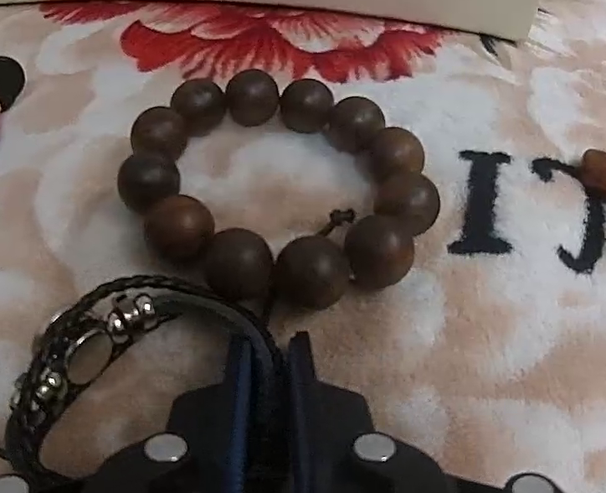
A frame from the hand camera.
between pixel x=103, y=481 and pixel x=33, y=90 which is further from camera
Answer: pixel x=33, y=90
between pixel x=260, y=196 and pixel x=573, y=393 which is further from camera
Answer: pixel x=260, y=196
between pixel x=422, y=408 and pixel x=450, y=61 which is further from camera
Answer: pixel x=450, y=61
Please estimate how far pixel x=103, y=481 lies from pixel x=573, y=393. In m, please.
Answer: approx. 0.112m
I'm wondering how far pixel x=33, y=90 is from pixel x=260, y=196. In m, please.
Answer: approx. 0.115m
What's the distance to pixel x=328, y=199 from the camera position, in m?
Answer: approx. 0.161m
